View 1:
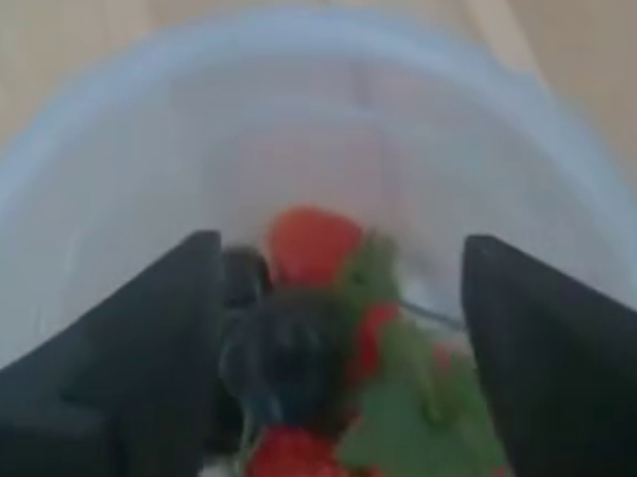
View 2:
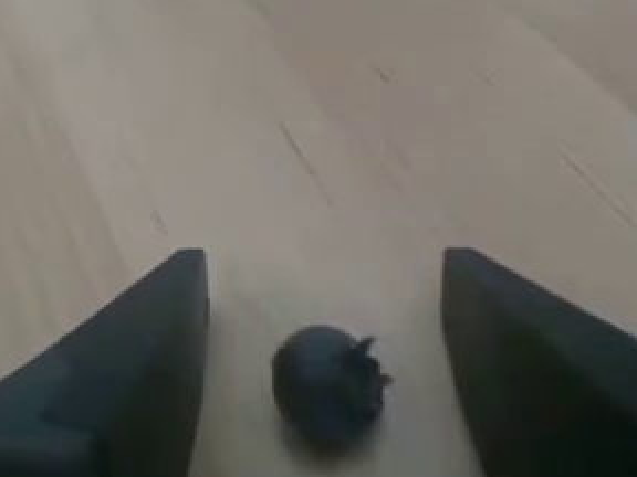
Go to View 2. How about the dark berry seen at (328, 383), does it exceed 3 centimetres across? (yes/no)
no

